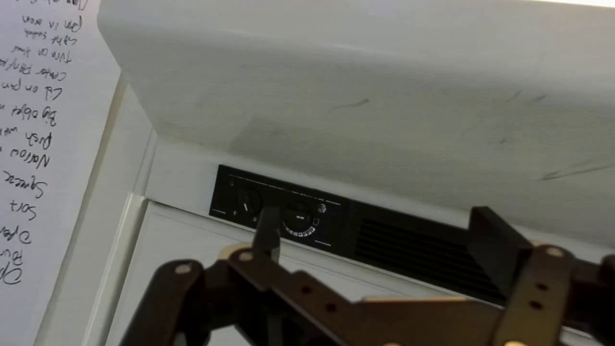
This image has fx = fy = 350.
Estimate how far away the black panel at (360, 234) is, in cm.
29.7
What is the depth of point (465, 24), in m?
0.160
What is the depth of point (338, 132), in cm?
23.4
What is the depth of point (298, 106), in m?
0.222
